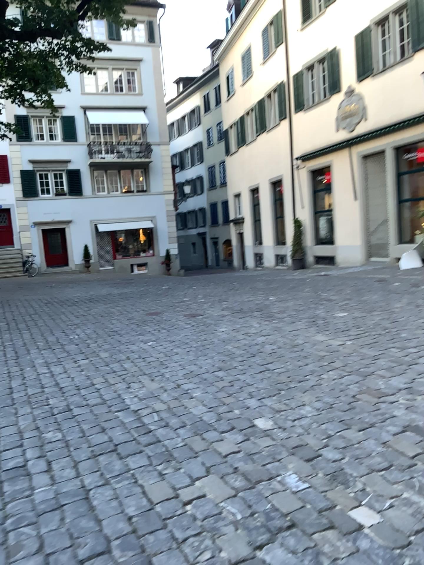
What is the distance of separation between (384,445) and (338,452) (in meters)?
0.27

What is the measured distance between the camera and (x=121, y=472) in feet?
8.32

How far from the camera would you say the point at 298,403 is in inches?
132

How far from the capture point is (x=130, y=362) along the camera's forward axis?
463 centimetres

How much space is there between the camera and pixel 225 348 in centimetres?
497

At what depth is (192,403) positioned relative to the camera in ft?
11.3

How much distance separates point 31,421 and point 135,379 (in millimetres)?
992

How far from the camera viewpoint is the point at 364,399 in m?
3.34

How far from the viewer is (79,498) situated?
232cm

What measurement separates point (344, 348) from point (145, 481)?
9.18 ft

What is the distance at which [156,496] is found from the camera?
2.29 meters

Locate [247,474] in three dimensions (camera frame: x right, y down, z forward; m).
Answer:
(0.19, 1.03, 2.44)

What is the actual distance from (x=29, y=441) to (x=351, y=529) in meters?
2.03

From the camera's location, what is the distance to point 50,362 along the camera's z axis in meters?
4.72

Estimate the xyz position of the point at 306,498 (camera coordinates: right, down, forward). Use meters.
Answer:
(0.45, 1.04, 2.19)

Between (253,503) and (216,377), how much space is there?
1863mm

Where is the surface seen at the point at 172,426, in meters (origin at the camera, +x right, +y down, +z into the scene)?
(-0.25, 0.98, 3.09)
